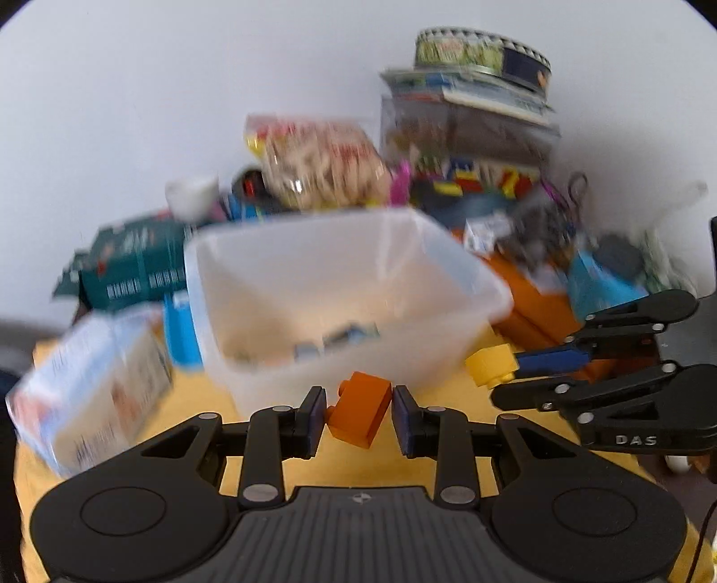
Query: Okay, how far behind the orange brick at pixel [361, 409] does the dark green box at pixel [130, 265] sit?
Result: The gap is 26.0 centimeters.
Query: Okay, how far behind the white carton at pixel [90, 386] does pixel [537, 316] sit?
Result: The gap is 19.8 centimeters.
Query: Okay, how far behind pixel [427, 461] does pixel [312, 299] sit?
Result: The gap is 11.2 centimeters.
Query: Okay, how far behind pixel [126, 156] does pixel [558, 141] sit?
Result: The gap is 7.9 centimeters.
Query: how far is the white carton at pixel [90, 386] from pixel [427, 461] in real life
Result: Approximately 30.3 centimeters.
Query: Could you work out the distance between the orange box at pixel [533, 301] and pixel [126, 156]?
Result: About 70.5 centimeters apart.
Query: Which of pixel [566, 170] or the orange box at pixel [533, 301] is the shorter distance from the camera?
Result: The orange box at pixel [533, 301] is nearer the lens.
